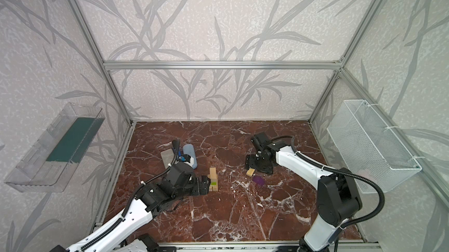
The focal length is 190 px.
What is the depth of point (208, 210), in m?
0.876
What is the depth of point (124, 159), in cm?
105.7
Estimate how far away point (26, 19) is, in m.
0.591
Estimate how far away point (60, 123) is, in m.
0.721
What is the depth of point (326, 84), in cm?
107.9
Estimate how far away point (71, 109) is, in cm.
78.1
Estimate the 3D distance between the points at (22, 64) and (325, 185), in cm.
92.0
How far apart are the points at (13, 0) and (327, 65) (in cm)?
123.2
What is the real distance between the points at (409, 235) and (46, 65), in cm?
139.1
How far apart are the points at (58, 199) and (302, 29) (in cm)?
122.9
